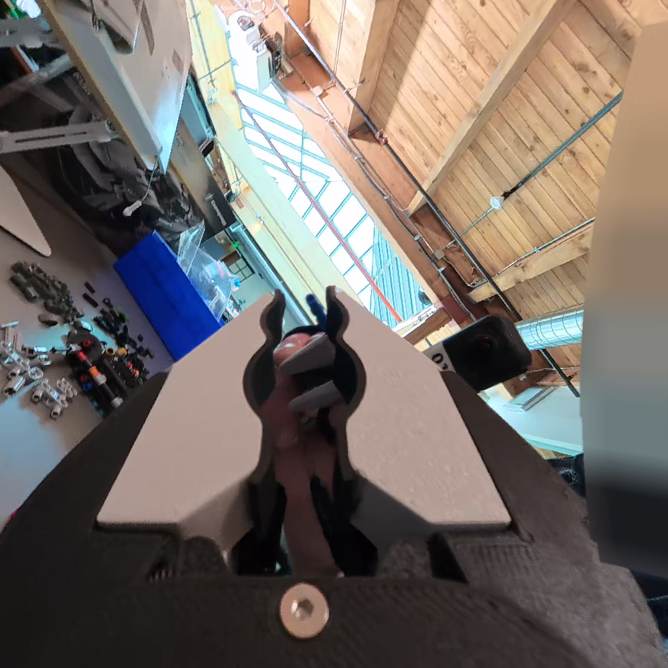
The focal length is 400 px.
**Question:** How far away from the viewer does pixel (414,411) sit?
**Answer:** About 8.4 cm

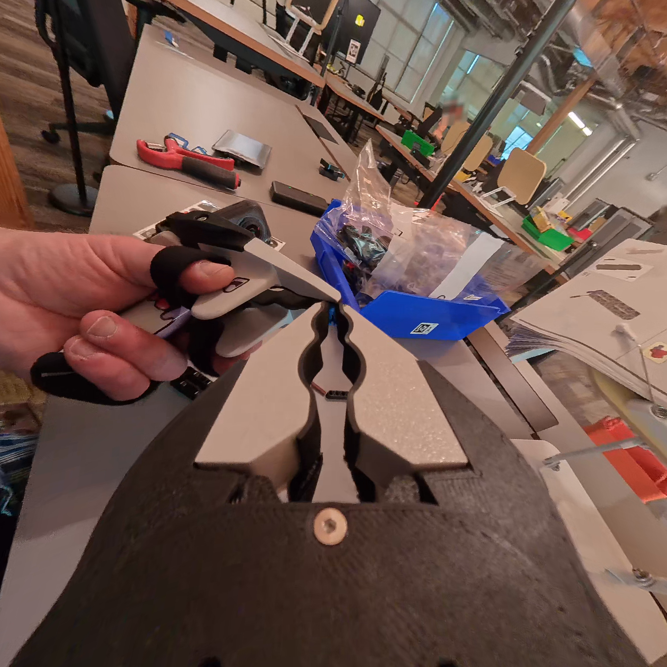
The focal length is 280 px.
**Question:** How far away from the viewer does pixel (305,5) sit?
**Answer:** About 154.9 cm

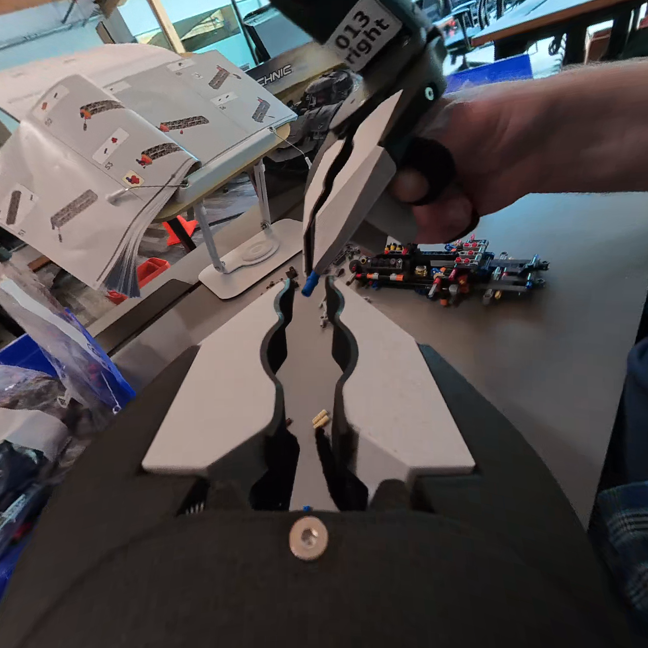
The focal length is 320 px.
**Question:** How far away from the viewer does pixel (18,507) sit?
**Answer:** About 24.1 cm

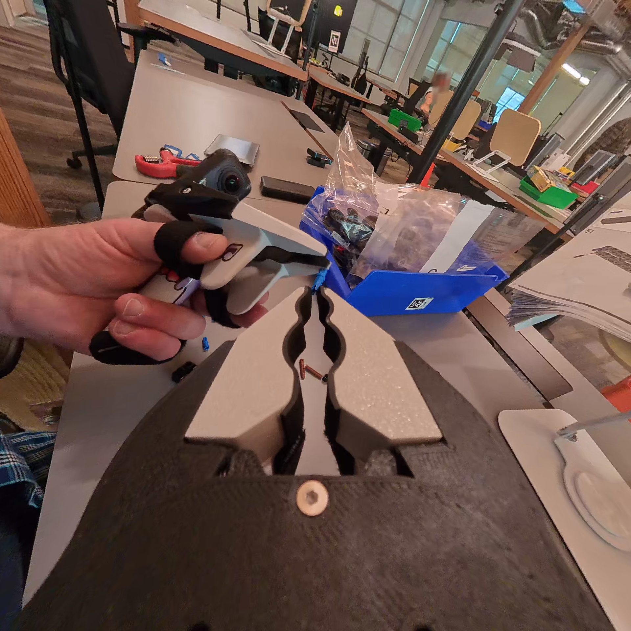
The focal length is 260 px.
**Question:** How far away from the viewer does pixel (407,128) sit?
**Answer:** About 246.4 cm

